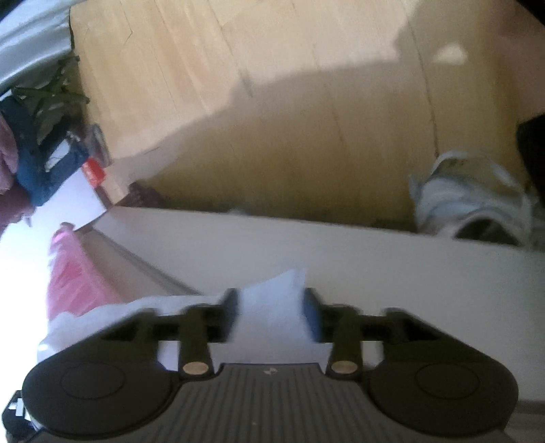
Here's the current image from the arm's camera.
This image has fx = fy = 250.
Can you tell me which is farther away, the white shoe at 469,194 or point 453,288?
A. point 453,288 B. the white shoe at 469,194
B. the white shoe at 469,194
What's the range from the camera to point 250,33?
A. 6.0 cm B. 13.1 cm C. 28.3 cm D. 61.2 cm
C. 28.3 cm
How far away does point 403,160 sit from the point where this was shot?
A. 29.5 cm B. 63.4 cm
A. 29.5 cm
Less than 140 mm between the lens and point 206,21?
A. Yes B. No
B. No
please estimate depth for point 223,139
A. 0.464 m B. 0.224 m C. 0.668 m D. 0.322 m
A. 0.464 m
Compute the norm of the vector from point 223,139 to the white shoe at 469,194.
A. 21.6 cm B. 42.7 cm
B. 42.7 cm
